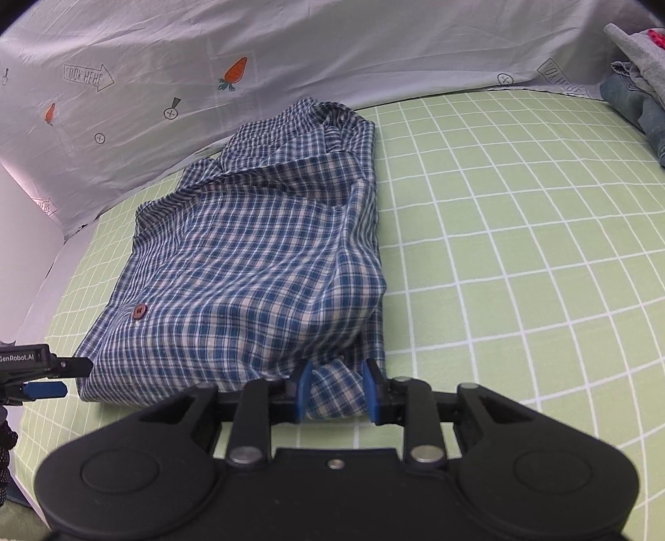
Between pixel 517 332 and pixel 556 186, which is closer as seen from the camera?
pixel 517 332

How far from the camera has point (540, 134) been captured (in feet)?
0.96

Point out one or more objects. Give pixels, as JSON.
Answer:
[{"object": "brown button", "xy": [139, 311]}]

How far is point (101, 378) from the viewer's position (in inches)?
7.42

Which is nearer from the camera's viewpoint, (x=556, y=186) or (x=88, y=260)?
(x=556, y=186)

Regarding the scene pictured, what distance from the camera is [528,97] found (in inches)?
14.08

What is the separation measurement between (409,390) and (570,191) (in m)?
0.28

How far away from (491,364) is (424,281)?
0.259 feet

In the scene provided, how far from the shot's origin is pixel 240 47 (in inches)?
14.52

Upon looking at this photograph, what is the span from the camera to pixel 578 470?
4.0 centimetres

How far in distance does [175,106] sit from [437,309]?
548 mm

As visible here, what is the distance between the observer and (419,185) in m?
0.29

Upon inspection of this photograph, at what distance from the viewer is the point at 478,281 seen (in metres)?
0.21

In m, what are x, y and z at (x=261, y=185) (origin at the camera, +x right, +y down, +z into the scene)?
(-0.074, -0.098, 0.275)

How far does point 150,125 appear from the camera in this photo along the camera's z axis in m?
0.45

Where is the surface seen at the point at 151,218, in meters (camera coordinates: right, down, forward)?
(-0.213, -0.080, 0.299)

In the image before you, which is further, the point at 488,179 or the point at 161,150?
the point at 161,150

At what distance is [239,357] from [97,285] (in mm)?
403
